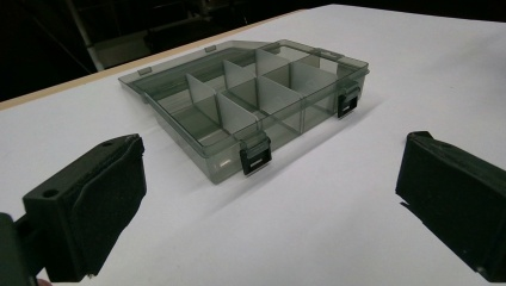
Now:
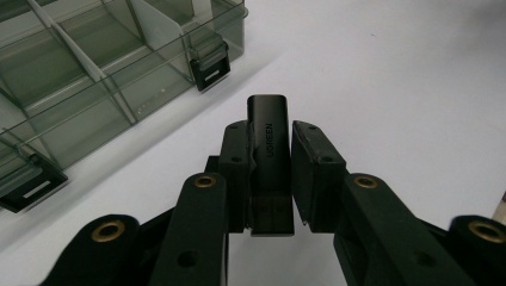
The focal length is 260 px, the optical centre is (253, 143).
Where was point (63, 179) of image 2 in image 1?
[269, 159]
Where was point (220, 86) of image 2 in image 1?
[350, 116]
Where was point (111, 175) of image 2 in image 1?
[295, 160]
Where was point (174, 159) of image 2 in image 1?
[335, 152]
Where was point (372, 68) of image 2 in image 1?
[459, 105]
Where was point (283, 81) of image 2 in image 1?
[394, 113]
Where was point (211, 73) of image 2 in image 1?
[346, 107]
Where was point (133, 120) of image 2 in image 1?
[301, 131]
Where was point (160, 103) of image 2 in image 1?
[315, 123]
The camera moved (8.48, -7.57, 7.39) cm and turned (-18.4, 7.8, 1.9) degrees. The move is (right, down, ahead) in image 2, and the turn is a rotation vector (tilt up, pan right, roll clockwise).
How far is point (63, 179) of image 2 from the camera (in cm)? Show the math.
In image 1: (269, 159)
Lens distortion: small
Corrected for the turn = (269, 159) rotated by (18.4, -7.8, -1.9) degrees = (232, 74)
Parallax in x = 232 − 63 = 169 px
Pixels from centre = 232 − 253 = -21 px
Depth = (focal length × move right − pixels from centre × move ahead) ÷ parallax = (260 × 8.48 − (-21) × 7.39) ÷ 169 = (2204.8 − (-155.19)) ÷ 169 = 2359.99 ÷ 169 = 14.0 cm
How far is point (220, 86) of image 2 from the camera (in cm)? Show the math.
In image 1: (350, 116)
Lens distortion: small
Corrected for the turn = (350, 116) rotated by (18.4, -7.8, -1.9) degrees = (316, 26)
Parallax in x = 316 − 220 = 96 px
Pixels from centre = 316 − 253 = 63 px
Depth = (focal length × move right − pixels from centre × move ahead) ÷ parallax = (260 × 8.48 − 63 × 7.39) ÷ 96 = (2204.8 − 465.57) ÷ 96 = 1739.23 ÷ 96 = 18.1 cm
